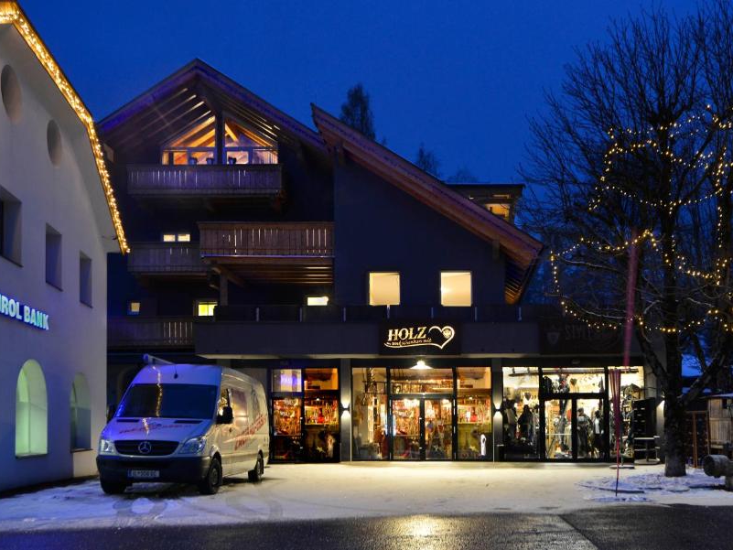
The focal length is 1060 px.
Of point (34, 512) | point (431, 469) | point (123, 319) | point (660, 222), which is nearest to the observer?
point (34, 512)

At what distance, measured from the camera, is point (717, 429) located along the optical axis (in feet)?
78.5

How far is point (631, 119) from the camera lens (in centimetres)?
2241

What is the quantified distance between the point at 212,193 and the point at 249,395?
12708mm

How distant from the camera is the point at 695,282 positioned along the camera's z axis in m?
23.9

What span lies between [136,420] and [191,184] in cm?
1632

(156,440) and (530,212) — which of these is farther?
(530,212)

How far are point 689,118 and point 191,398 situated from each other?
11.7m

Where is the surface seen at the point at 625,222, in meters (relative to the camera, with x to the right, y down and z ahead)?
(5.56, -1.12, 22.55)

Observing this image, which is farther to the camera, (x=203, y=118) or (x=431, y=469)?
(x=203, y=118)

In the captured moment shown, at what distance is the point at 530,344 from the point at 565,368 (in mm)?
1931

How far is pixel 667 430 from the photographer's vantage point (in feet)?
73.7

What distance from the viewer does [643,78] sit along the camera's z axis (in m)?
22.2

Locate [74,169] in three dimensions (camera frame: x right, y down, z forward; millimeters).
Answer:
(-6789, -2449, 24786)

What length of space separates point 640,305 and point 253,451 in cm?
888

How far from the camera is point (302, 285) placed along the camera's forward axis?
3539 centimetres

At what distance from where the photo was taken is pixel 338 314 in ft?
98.7

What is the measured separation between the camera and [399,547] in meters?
11.2

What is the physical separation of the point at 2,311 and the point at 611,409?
60.2ft

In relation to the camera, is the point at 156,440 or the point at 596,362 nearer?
the point at 156,440

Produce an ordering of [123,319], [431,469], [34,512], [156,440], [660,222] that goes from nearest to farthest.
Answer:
[34,512], [156,440], [660,222], [431,469], [123,319]

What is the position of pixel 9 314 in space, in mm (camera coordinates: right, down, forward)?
(-6464, 713, 19337)

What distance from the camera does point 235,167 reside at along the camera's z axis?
34450mm
